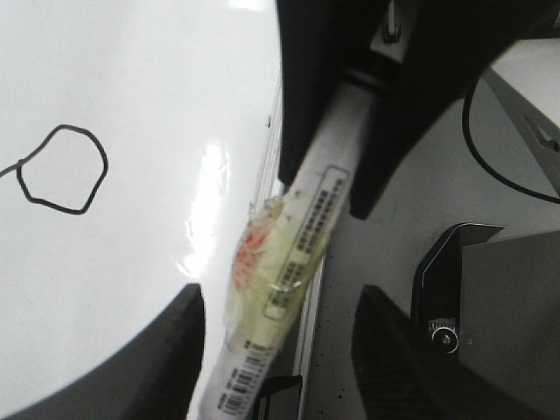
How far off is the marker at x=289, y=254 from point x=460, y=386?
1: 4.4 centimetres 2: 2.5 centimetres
1

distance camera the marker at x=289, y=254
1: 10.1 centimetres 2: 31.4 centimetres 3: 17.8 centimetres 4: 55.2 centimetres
1

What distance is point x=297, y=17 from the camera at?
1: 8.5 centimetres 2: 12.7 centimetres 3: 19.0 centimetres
1

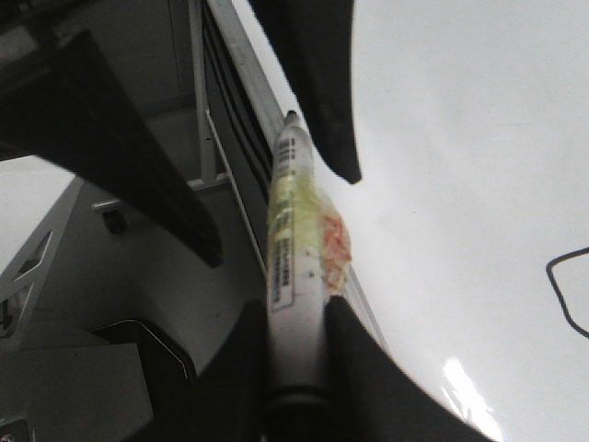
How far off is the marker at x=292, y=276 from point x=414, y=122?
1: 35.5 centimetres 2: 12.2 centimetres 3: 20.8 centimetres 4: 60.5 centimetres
3

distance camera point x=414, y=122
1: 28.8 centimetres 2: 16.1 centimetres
1

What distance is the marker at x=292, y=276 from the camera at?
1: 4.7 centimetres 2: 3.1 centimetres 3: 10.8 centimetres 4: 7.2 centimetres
3

